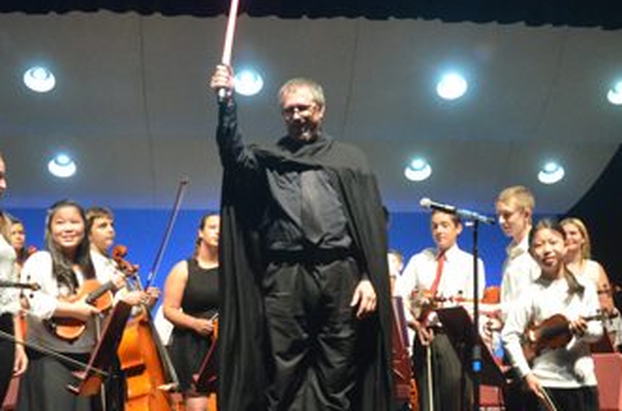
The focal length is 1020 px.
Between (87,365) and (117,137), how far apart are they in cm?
478

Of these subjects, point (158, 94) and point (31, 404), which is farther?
point (158, 94)

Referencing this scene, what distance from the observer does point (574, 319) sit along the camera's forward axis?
4112 mm

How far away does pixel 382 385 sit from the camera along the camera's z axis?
160 inches

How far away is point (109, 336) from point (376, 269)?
1074mm

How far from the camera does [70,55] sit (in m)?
8.01

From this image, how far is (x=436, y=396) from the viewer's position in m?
5.61

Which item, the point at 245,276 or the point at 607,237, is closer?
the point at 245,276

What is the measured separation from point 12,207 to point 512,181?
4.53 meters

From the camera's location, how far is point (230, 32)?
3646mm

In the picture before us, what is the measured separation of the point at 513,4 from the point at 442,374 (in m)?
3.10

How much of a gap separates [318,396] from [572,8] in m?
4.55

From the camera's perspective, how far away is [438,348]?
561cm

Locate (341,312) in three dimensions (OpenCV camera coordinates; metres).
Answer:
(0.12, 0.42, 3.97)

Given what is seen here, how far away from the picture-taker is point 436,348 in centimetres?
562

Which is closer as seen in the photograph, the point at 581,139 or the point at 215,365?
the point at 215,365

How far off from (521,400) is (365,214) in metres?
1.13

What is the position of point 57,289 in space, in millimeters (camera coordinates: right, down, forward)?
(-1120, 373, 4423)

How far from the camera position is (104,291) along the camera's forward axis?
167 inches

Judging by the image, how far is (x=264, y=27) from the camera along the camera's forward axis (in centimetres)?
801

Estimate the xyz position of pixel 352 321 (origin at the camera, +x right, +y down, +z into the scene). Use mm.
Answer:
(161, 456, 3971)
